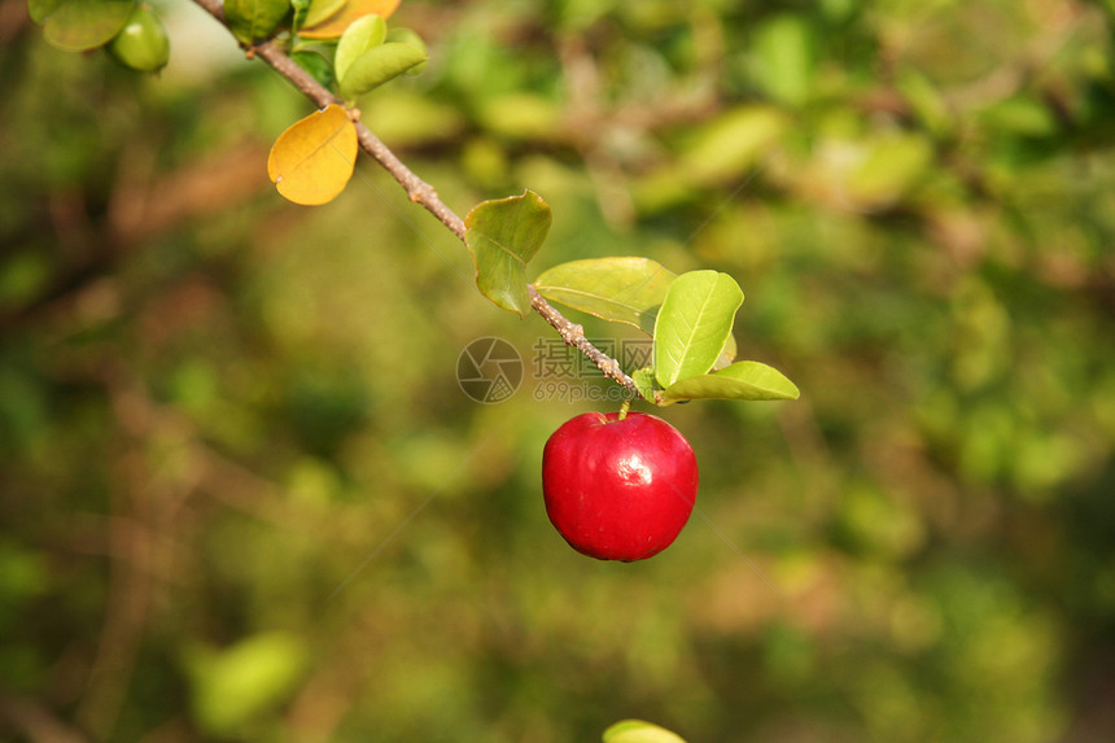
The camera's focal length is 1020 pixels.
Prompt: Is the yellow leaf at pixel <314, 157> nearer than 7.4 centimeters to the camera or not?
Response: Nope

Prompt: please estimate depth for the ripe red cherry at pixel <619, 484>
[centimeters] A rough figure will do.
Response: About 15 centimeters.

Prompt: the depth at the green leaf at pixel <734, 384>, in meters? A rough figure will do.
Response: Its depth is about 0.13 meters.

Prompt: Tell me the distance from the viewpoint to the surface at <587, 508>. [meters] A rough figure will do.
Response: I'd say 0.15 meters.

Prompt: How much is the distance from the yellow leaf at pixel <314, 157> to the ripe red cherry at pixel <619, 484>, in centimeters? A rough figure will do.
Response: It comes to 6 centimeters.

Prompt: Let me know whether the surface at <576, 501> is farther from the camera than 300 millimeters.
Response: Nope

